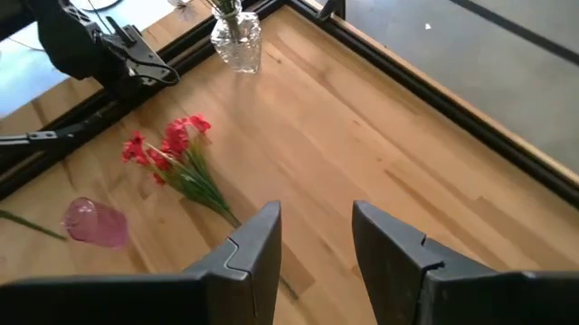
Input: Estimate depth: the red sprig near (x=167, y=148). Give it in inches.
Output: 18.6 in
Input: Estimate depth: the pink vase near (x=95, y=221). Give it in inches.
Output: 15.6 in
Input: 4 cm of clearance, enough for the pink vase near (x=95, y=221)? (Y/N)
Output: N
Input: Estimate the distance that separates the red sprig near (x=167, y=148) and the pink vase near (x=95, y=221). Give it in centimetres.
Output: 14.5 cm
